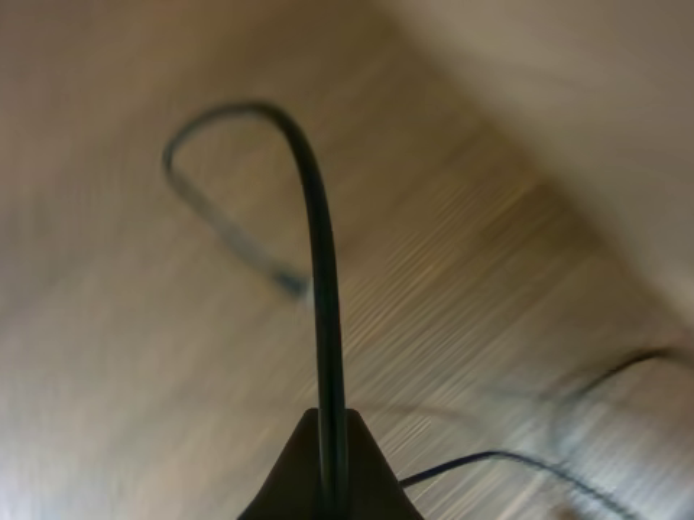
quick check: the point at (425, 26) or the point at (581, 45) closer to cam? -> the point at (581, 45)
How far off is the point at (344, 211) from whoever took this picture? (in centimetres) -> 27 centimetres
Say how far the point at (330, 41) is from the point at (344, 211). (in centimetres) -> 11 centimetres
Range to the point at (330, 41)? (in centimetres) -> 29 centimetres
